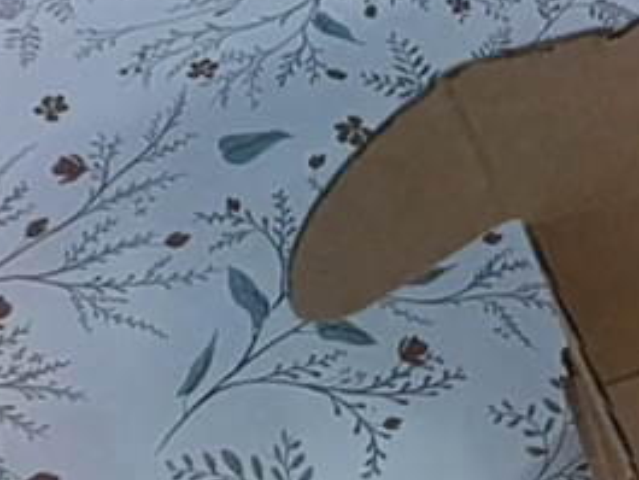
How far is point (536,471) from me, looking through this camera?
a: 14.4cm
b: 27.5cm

b

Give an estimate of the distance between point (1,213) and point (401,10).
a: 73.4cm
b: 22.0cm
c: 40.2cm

b

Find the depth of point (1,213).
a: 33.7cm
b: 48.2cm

a

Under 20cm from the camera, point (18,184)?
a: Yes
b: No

b

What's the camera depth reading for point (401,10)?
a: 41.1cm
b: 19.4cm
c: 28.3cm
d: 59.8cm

a

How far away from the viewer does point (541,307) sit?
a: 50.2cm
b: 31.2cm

b

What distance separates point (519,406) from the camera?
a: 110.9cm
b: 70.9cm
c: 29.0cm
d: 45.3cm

c

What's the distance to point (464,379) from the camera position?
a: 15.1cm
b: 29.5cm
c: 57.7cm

b

